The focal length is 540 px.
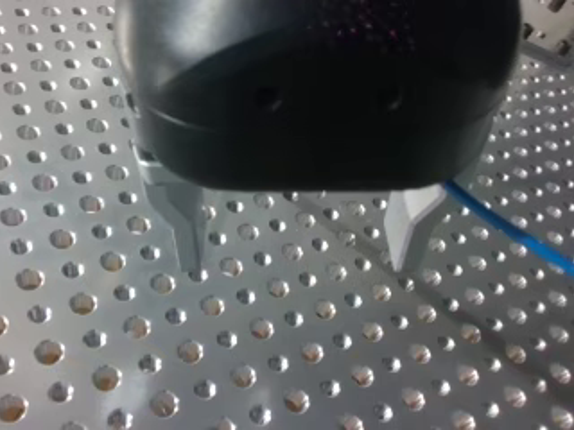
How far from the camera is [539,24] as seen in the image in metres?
0.435

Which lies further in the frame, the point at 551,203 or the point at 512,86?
the point at 512,86

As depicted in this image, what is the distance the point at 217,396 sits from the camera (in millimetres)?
179

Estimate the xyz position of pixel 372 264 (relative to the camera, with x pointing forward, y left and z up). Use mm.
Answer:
(236, -37, -21)

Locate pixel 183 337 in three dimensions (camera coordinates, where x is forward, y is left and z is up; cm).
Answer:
(18.8, 3.6, -4.3)

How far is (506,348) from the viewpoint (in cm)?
22.9

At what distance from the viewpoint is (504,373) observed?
0.725 feet

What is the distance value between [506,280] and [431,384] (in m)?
0.073

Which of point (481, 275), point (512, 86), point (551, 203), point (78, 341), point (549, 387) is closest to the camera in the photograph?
point (78, 341)

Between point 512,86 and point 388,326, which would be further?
point 512,86

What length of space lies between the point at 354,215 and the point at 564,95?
0.219 meters

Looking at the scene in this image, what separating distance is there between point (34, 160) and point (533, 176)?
0.843 feet

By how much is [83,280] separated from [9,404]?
0.047 m

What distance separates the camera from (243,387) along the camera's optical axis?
18.3 cm

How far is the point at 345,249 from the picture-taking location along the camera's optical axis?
23.6 cm

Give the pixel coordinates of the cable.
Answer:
(533,246)

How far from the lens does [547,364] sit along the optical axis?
230mm

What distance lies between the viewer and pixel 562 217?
0.972ft
